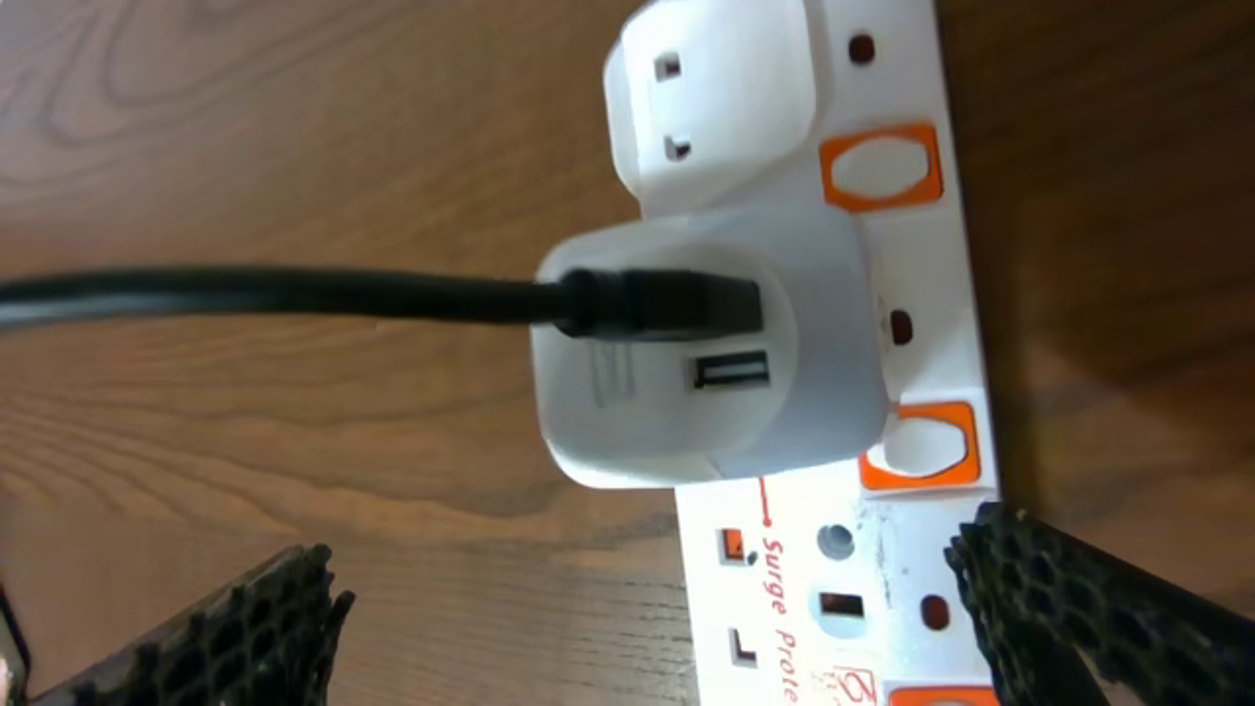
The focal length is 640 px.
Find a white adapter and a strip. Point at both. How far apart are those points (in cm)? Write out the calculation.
White adapter: pixel (699, 373), depth ≈ 10.7 cm
Strip: pixel (861, 587), depth ≈ 12.5 cm
Offset across the image ≈ 5.5 cm
Depth offset = 12.5 - 10.7 = 1.8 cm
Distance = sqrt(offset across the image^2 + depth offset^2) = sqrt(5.5^2 + 1.8^2) = 5.8 cm
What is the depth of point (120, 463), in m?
0.357
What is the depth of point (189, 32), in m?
0.298
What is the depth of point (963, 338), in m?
0.120
